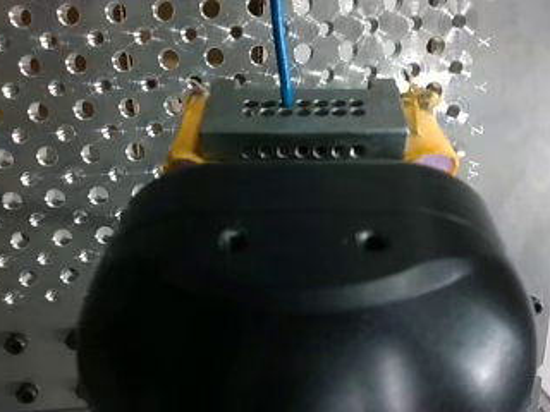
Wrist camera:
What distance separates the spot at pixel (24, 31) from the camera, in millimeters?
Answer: I'd say 225 millimeters.
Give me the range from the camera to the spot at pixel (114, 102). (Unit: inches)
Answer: Depth: 9.3 inches.
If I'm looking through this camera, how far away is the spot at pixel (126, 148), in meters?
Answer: I'd say 0.242 meters.
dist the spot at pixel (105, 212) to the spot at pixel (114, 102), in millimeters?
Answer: Around 53 millimeters.
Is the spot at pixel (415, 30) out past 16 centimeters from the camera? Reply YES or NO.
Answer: YES
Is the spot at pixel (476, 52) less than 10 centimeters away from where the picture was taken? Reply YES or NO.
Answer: NO
